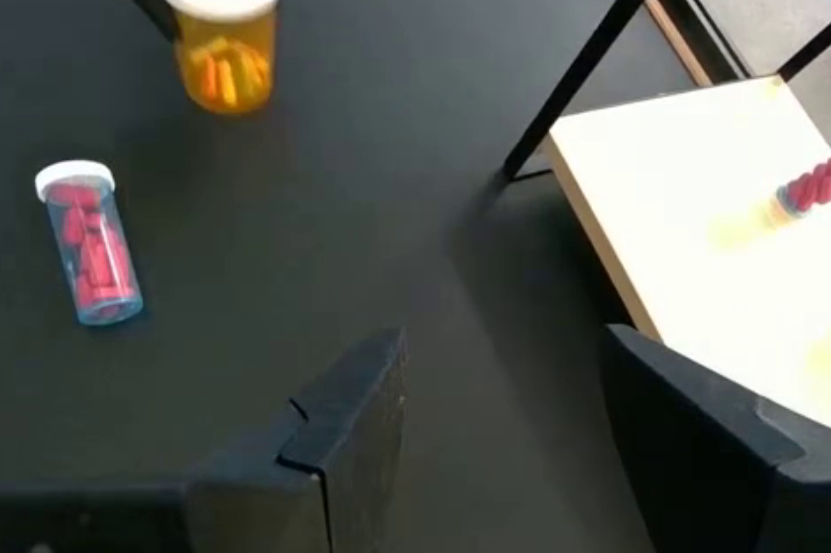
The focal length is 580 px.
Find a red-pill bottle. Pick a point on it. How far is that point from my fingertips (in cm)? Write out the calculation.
Where the fingertips would meet: pixel (519, 359), depth ~ 10.9 cm
Red-pill bottle: pixel (73, 182), depth ~ 22.3 cm
Ahead = object depth - fingertip depth = 22.3 - 10.9 = 11.4 cm
Right of the fingertips ~ -16.3 cm
Down from the fingertips ~ -4.9 cm
Straight-line distance = sqrt(ahead**2 + right**2 + down**2) = sqrt(11.4**2 + (-16.3)**2 + (-4.9)**2) = 20.5 cm
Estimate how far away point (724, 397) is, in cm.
7.5
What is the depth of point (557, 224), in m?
0.32
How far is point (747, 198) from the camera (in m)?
0.32
